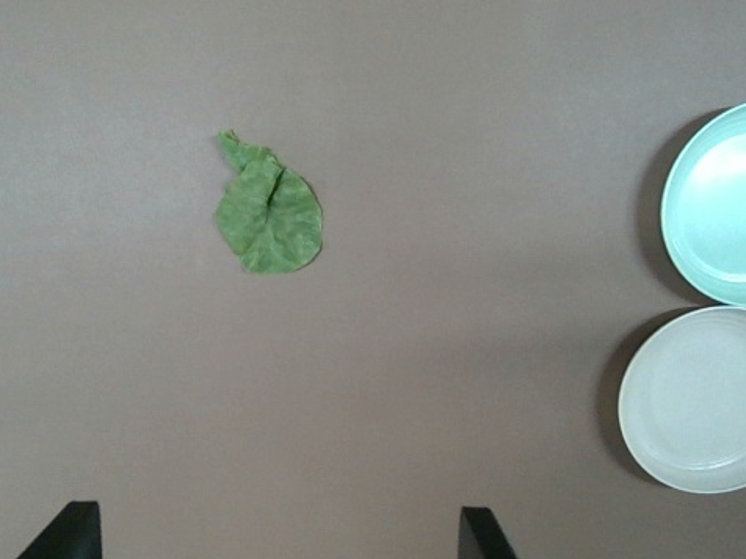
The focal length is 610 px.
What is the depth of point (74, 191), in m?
0.61
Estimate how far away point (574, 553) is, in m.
0.66
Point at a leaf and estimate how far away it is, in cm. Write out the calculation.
Pixel: (268, 215)
Edge pixels: (267, 273), (272, 153)
Size in the image = sqrt((272 - 267)^2 + (273 - 153)^2) = 120 px
Actual size: about 11.9 cm
Depth = focal length * actual size / size in the image = 610 * 11.9 / 120 = 60.5 cm
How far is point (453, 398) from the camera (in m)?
0.64
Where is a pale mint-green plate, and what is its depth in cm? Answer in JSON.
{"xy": [738, 213], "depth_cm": 59.2}
